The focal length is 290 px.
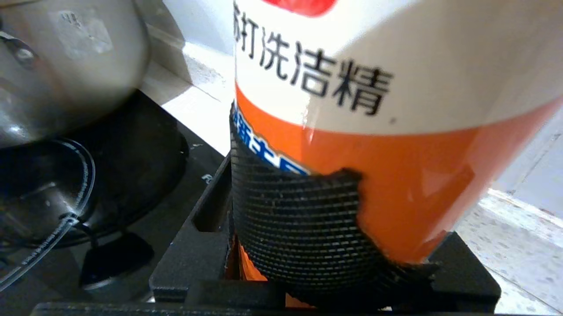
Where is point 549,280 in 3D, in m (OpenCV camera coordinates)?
(0.150, 0.067, 0.160)

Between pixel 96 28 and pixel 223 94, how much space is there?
0.14 m

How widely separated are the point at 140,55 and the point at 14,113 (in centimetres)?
13.2

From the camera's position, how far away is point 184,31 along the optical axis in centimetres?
36.2

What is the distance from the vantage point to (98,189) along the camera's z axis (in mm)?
246

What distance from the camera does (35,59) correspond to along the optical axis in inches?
9.36

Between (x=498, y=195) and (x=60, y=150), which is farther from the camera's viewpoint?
(x=60, y=150)

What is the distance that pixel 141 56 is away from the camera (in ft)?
1.09

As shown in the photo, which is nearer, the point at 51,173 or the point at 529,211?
the point at 529,211

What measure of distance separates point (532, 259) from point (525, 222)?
0.02 m

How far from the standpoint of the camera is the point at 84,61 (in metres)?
0.27

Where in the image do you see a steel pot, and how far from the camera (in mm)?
(66, 66), 258 mm

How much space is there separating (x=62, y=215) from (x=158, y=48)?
10.88 inches

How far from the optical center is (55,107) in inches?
10.61

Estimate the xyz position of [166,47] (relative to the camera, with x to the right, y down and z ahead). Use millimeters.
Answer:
(-161, -158, 396)

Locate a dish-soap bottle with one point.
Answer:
[352,109]

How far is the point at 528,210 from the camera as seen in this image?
17.2 cm

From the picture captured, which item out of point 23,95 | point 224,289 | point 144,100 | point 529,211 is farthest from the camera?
point 144,100

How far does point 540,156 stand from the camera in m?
0.17
